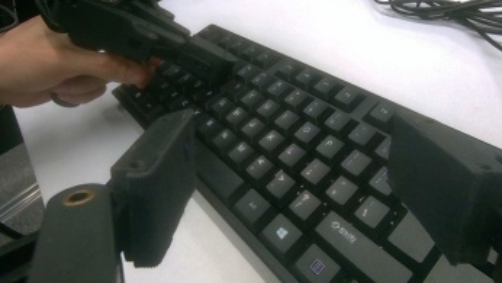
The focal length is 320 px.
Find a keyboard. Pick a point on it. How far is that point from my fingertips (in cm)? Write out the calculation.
Where the fingertips would meet: pixel (288, 127), depth: about 11.2 cm
Keyboard: pixel (292, 126), depth: about 21.1 cm
Ahead = object depth - fingertip depth = 21.1 - 11.2 = 9.9 cm
Right of the fingertips: about 1.0 cm
Down from the fingertips: about 0.6 cm
Straight-line distance = sqrt(ahead^2 + right^2 + down^2) = sqrt(9.9^2 + 1.0^2 + 0.6^2) = 10.0 cm
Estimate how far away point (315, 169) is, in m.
0.18
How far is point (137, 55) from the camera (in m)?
0.22
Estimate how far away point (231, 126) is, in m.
0.23
